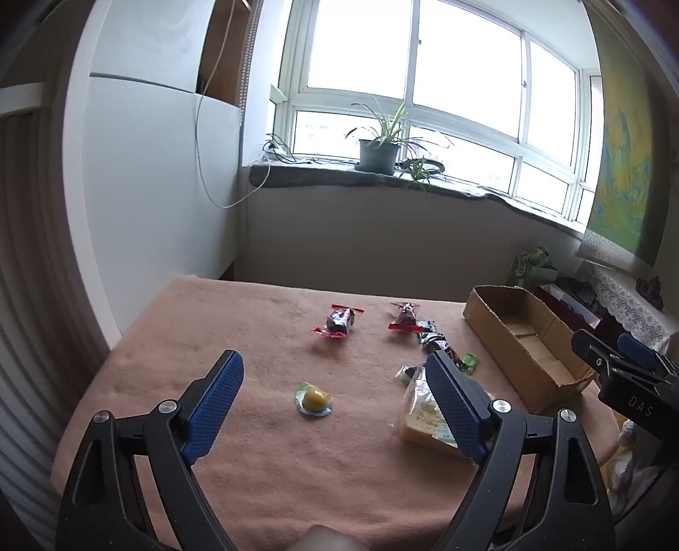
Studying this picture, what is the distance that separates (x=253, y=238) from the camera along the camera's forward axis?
2.895 ft

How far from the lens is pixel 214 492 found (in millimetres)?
157

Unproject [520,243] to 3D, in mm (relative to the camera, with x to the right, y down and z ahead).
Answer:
(779, -163, 886)

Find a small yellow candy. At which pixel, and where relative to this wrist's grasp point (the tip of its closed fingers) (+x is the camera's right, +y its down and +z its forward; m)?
(314,399), offset (-0.022, 0.091, 0.129)

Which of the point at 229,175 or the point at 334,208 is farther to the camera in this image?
the point at 334,208

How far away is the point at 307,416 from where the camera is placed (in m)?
0.253

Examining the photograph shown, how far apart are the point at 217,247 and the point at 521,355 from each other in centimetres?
76.7

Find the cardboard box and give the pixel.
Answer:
(522, 334)

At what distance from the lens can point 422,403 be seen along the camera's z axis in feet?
0.778

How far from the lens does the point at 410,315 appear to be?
0.395 metres

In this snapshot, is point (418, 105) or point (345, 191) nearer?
point (345, 191)

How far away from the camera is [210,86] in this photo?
593mm

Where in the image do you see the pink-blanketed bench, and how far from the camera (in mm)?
(262, 466), 193 mm

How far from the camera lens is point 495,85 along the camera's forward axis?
116.0 cm

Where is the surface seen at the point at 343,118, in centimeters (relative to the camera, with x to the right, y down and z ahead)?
(5.6, -99.3, 135.5)

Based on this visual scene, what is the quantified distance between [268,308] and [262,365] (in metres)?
0.126

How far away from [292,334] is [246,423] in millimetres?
162

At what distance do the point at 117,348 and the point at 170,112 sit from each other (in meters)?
0.415

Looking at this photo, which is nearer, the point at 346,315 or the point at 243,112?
the point at 346,315

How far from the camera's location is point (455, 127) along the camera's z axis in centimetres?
131.6
